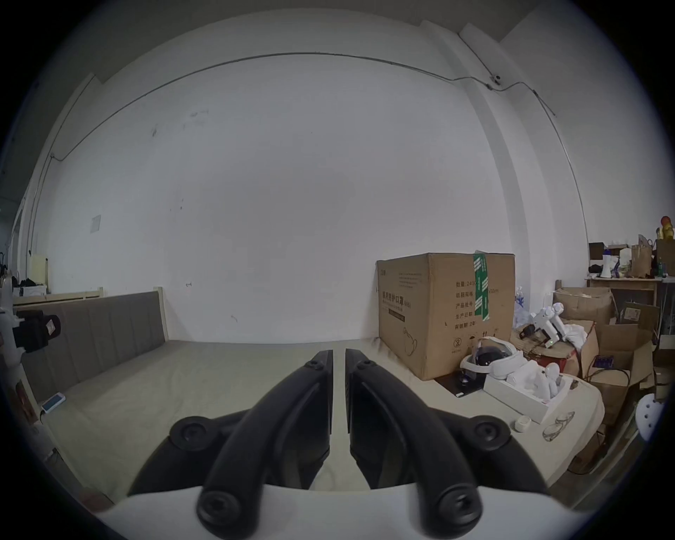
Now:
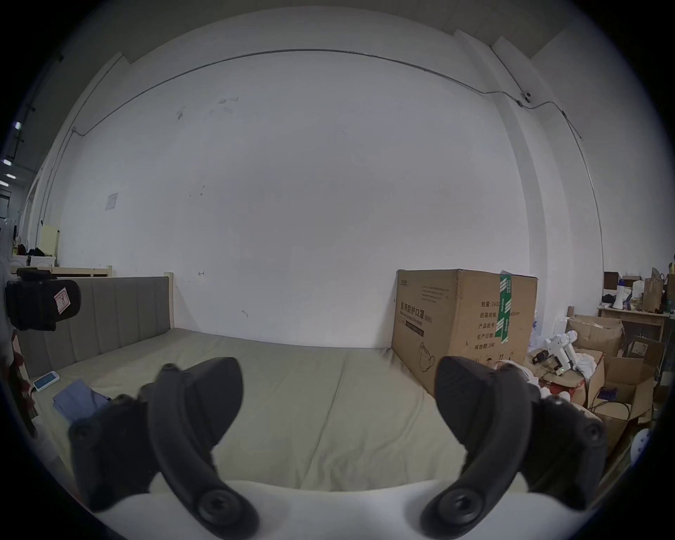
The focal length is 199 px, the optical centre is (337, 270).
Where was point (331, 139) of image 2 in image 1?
[301, 141]
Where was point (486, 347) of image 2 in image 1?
[466, 326]
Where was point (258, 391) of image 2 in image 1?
[251, 389]
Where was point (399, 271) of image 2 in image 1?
[378, 262]
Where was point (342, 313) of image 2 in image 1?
[327, 308]
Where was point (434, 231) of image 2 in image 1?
[409, 219]
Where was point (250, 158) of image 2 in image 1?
[224, 167]
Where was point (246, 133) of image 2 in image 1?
[219, 144]
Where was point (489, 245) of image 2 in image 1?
[466, 228]
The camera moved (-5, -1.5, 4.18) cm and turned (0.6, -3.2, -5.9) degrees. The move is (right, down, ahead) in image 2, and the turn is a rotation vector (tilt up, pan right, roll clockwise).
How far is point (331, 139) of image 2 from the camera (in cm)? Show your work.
Match in image 1: (301, 141)
Lens distortion: too large to triangulate
Estimated depth ≈ 119.5 cm
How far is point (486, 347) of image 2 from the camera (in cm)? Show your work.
Match in image 1: (466, 326)
Lens distortion: too large to triangulate
Estimated depth ≈ 60.2 cm
